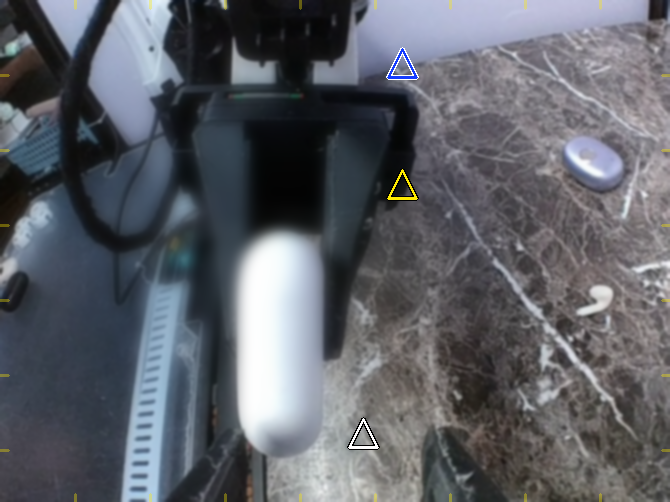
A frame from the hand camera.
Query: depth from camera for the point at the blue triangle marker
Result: about 0.60 m
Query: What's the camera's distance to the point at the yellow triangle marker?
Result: about 0.18 m
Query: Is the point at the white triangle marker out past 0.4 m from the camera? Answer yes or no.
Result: no
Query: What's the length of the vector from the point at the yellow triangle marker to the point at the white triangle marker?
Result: about 0.17 m
